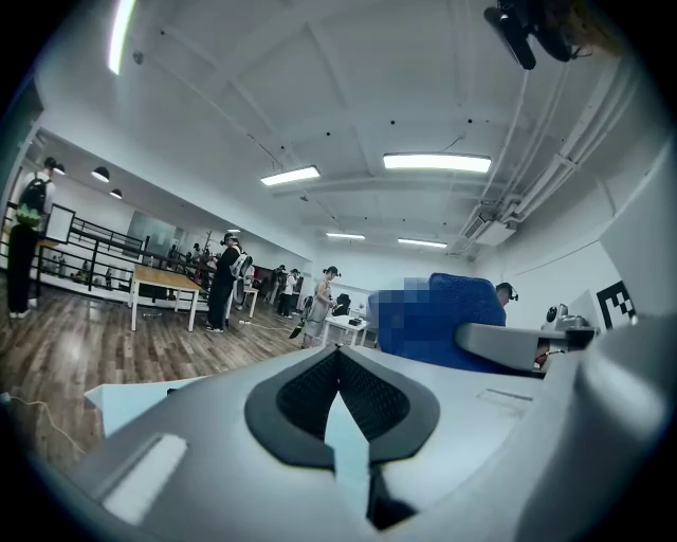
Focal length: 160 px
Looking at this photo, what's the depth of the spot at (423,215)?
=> 3.47 m
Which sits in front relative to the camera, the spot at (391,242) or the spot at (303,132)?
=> the spot at (303,132)
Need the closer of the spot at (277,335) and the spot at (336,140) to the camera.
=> the spot at (336,140)
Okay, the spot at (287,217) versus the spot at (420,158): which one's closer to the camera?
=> the spot at (420,158)
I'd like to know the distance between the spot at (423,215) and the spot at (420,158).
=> 2.39 m
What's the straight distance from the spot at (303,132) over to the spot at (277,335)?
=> 3.86 m
